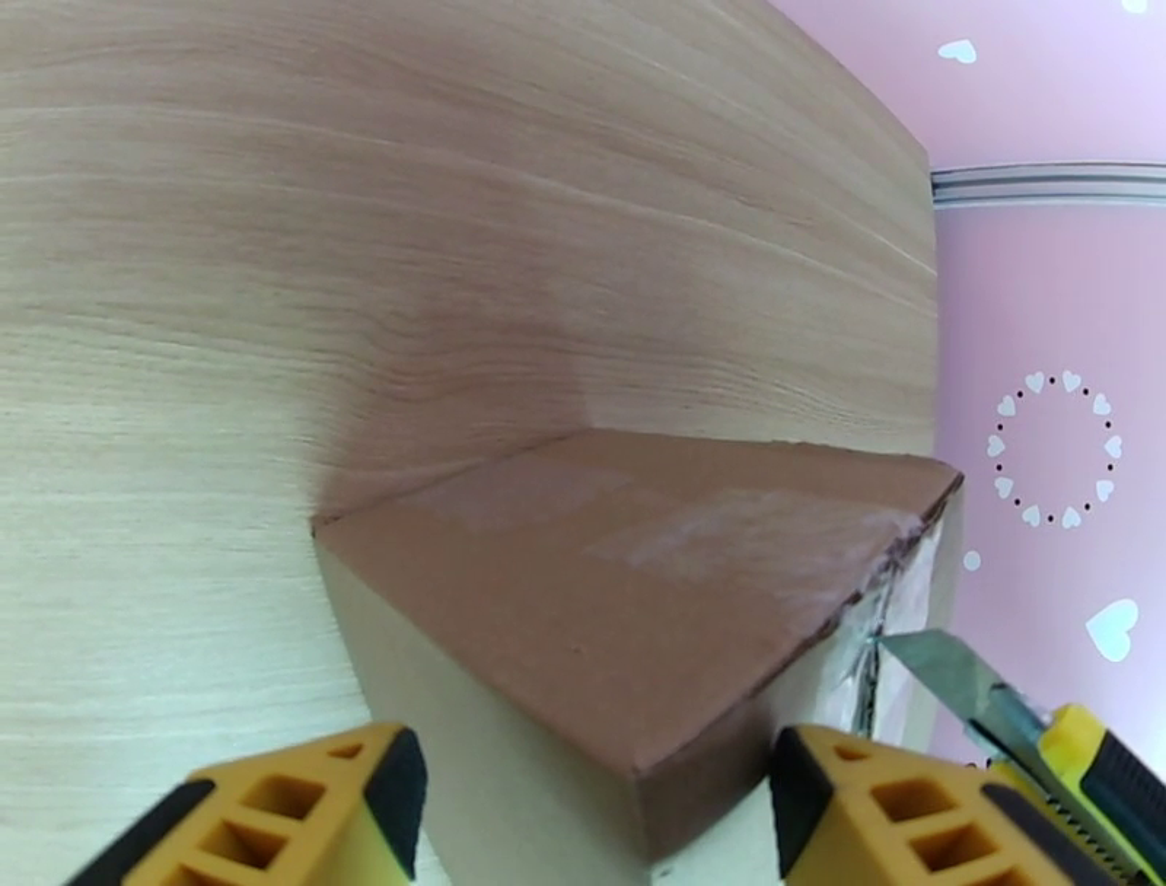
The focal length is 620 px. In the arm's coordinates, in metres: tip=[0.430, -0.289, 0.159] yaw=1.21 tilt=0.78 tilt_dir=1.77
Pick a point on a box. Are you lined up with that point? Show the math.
Box: at (596, 617)
Where the gripper would land if lowered straight down: (607, 755)
Gap right in the image ≈ 0.017 m
Gap up in the image ≈ 0.015 m
Image right, in the arm's axes = (cos(yaw), sin(yaw)) = (cos(1.21), sin(1.21)) = (0.353, 0.936)
Image up, in the arm's axes = (-sin(yaw), cos(yaw)) = (-0.936, 0.353)
Move = gap right · image right + gap up · image up = 0.017 · (0.353, 0.936) + 0.015 · (-0.936, 0.353) = (-0.008, 0.021) m
New position = tip + move = (0.430, -0.289) + (-0.008, 0.021) = (0.422, -0.268) m
Length of the move = √((-0.008)² + 0.021²) = 0.022 m
Lined up (within 0.02 m)? 0.022 ≥ 0.02, so no
